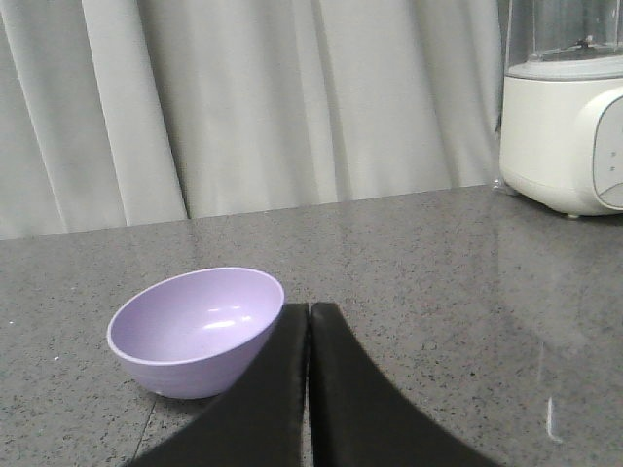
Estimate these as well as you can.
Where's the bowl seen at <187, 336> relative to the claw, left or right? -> left
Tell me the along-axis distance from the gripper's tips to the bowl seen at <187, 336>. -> roughly 9.7 in
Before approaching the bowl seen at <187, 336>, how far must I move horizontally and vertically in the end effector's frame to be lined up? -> 4.0 in to the left, then 6.7 in down
